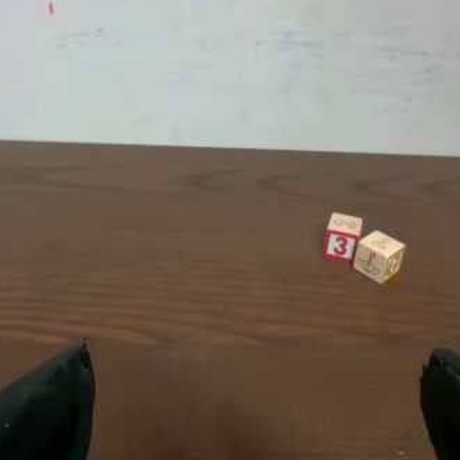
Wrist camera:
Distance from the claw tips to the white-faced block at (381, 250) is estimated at 12 inches.
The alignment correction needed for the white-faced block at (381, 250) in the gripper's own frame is 4 inches to the right and 5 inches down.
